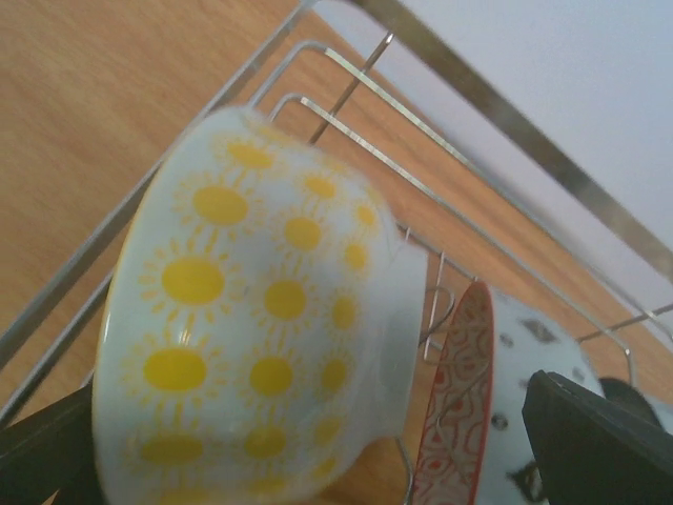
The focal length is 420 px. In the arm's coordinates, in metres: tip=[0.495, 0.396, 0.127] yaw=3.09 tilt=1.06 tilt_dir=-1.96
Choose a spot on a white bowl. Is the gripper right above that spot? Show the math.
White bowl: at (260, 330)
Spot straight below the gripper: (210, 433)
Gap right in the picture: about -0.025 m (as if seen from straight overhead; perspective puts the point's pixel right of the landing spot)
Gap up in the picture: about 0.008 m
Picture right, in the arm's axes = (cos(yaw), sin(yaw)) = (cos(3.09), sin(3.09)) = (-0.999, 0.052)
Picture up, in the arm's axes = (-sin(yaw), cos(yaw)) = (-0.052, -0.999)
Move = gap right * picture right + gap up * picture up = -0.025 * (-0.999, 0.052) + 0.008 * (-0.052, -0.999) = (0.025, -0.009) m
New position = tip + move = (0.495, 0.396) + (0.025, -0.009) = (0.520, 0.387) m
Distance to move = sqrt(0.025^2 + (-0.009)^2) = 0.027 m
Lined up (within 0.02 m)? 0.027 >= 0.02, so no
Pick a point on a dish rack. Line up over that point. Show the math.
Dish rack: at (36, 315)
Spot straight below the gripper: (210, 433)
Gap right in the picture: about -0.076 m
Gap up in the picture: about 0.038 m
Picture right, in the arm's axes = (cos(yaw), sin(yaw)) = (cos(3.09), sin(3.09)) = (-0.999, 0.052)
Picture up, in the arm's axes = (-sin(yaw), cos(yaw)) = (-0.052, -0.999)
Move = gap right * picture right + gap up * picture up = -0.076 * (-0.999, 0.052) + 0.038 * (-0.052, -0.999) = (0.074, -0.042) m
New position = tip + move = (0.495, 0.396) + (0.074, -0.042) = (0.569, 0.354) m
Distance to move = sqrt(0.074^2 + (-0.042)^2) = 0.085 m
Already lined up (within 0.02 m)? 0.085 >= 0.02, so no
